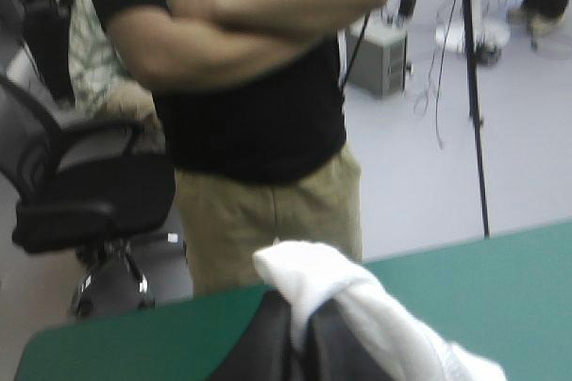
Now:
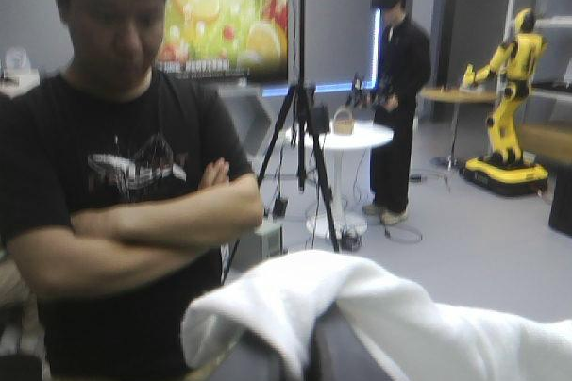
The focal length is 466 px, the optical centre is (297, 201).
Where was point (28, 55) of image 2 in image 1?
out of view
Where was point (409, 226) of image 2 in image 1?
[564, 36]
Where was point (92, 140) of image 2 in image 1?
out of view
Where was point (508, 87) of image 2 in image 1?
out of view
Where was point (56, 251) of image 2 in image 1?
[154, 35]
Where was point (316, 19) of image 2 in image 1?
out of view
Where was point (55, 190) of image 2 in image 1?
out of view
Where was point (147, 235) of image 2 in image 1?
[249, 18]
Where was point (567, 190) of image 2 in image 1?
out of view
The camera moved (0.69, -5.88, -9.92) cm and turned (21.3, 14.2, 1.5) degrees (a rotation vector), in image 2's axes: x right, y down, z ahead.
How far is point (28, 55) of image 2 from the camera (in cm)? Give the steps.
Match in image 1: out of view, so can't triangulate
Depth ≈ 393.7 cm
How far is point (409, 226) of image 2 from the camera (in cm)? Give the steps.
Match in image 1: (564, 36)
Lens distortion: small
Without the rotation = (564, 36) rotated by (-21.3, -14.2, -1.5) degrees = (415, 219)
Parallax in y = 219 - 226 = -7 px, too small to triangulate
Depth ≈ 367.3 cm
